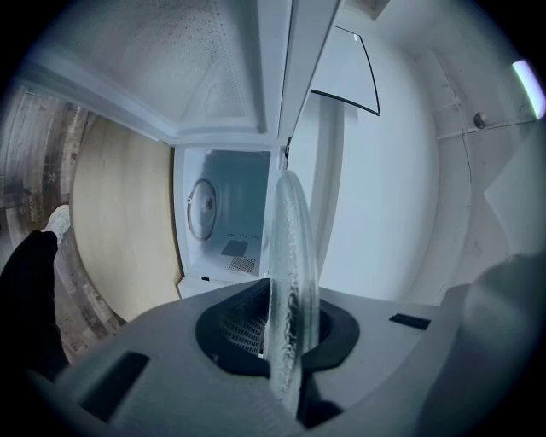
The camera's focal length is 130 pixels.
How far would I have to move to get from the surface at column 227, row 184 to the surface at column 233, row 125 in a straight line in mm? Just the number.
340
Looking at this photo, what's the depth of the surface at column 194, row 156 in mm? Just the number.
255
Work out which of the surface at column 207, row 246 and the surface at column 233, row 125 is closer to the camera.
surface at column 233, row 125
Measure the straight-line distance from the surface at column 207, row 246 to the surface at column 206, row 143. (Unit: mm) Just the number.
297
